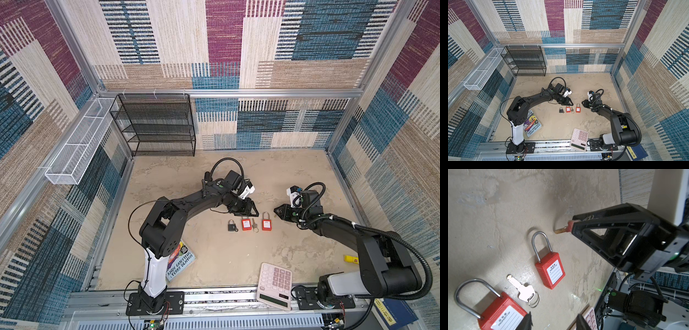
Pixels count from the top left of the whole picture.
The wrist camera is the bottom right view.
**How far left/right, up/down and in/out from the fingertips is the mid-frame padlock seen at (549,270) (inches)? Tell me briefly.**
Roughly 0.2 in left, 0.0 in up and 3.2 in forward.

